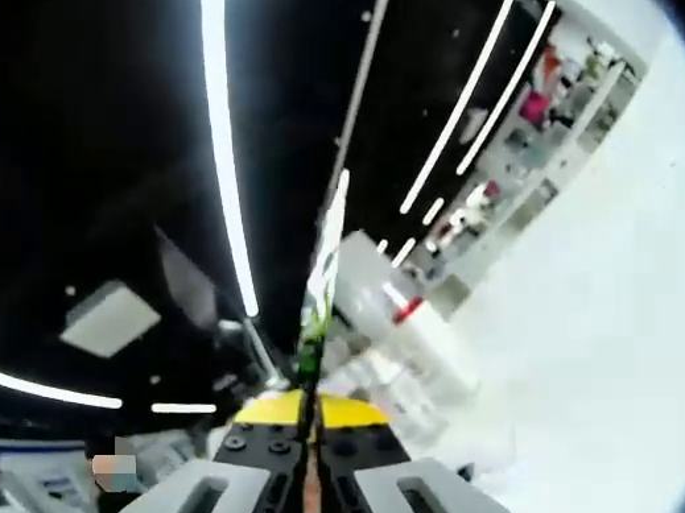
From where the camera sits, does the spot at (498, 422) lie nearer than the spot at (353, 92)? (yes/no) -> yes
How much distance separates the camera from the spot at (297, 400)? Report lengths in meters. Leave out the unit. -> 0.09
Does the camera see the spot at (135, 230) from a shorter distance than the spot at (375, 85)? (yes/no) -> yes
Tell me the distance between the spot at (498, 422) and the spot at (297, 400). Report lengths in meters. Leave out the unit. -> 0.19
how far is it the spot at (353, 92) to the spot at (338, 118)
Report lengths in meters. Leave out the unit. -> 0.38
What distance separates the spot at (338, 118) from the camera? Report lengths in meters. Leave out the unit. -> 2.84
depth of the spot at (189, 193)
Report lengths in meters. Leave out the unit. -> 2.15
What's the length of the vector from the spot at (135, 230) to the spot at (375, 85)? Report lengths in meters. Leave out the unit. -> 2.94
